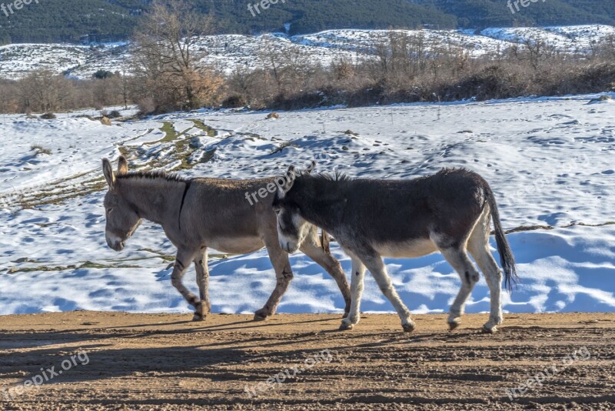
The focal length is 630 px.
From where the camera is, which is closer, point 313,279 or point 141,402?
point 141,402

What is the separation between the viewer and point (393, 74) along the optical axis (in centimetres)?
3991

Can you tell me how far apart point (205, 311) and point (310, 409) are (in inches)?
170

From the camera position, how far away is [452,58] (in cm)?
4731

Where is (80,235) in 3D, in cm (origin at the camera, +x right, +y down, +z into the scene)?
(-555, 72, 1545)

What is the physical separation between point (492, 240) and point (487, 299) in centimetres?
220

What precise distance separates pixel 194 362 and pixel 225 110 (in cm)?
3777

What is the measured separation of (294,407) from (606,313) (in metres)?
4.84

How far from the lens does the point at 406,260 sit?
11.0 meters

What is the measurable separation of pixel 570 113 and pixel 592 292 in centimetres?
1610

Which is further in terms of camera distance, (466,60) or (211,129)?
(466,60)

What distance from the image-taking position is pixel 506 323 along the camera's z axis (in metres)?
7.43

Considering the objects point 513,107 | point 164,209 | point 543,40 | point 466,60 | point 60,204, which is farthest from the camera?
point 543,40

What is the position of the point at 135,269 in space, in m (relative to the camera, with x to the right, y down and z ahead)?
(-3.34, 1.25, 12.30)

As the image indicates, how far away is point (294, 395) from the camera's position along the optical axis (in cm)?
531

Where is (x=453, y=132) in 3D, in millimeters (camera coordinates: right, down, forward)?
(5073, -2530, 22000)

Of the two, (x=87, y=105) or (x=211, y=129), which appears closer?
(x=211, y=129)

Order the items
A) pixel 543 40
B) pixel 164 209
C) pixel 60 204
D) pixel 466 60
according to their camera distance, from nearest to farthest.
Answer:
pixel 164 209
pixel 60 204
pixel 466 60
pixel 543 40

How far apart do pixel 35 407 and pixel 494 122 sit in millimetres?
20539

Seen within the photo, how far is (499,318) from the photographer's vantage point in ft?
22.8

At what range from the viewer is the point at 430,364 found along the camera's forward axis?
19.2 feet

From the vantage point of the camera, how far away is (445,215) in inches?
261

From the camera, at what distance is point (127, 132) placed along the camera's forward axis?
3086 centimetres
